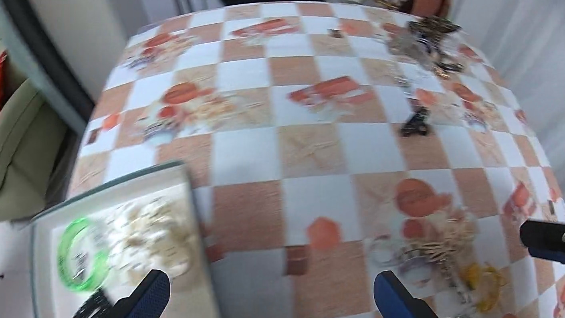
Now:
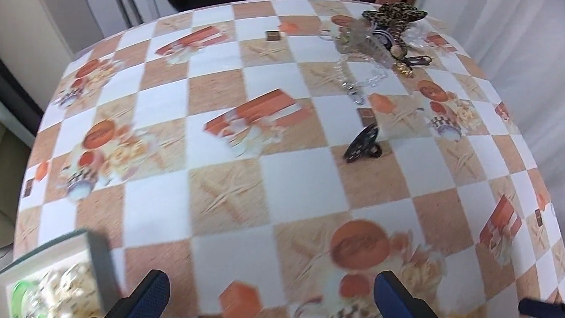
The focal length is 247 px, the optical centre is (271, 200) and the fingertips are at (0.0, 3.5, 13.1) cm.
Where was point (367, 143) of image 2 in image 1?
[417, 124]
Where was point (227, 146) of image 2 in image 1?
[309, 113]
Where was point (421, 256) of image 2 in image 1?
[460, 214]
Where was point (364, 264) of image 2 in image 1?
[419, 213]
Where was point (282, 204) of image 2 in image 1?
[356, 160]
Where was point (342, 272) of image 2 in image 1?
[404, 216]
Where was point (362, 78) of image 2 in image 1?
[410, 76]
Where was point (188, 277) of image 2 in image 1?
[277, 212]
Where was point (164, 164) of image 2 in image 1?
[253, 120]
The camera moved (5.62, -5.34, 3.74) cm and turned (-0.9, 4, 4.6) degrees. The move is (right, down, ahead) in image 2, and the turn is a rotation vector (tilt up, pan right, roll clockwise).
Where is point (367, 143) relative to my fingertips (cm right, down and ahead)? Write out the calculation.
Same point in image 1: (417, 124)
Lens distortion: too large to triangulate
Estimated depth ≈ 20.7 cm
Right of the camera ≈ 8.7 cm
Down from the camera ≈ -5.2 cm
From the fingertips = (right, down, depth) − fingertips = (8.7, -5.2, 20.7) − (0.0, 3.5, 13.1) = (8.7, -8.7, 7.6) cm
Between the fingers? no
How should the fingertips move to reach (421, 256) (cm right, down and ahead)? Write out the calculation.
Same point in image 1: (460, 214)
Lens distortion: too large to triangulate
Estimated depth ≈ 18.5 cm
Right of the camera ≈ 13.2 cm
Down from the camera ≈ 4.9 cm
From the fingertips = (right, down, depth) − fingertips = (13.2, 4.9, 18.5) − (0.0, 3.5, 13.1) = (13.2, 1.4, 5.4) cm
Between the fingers? no
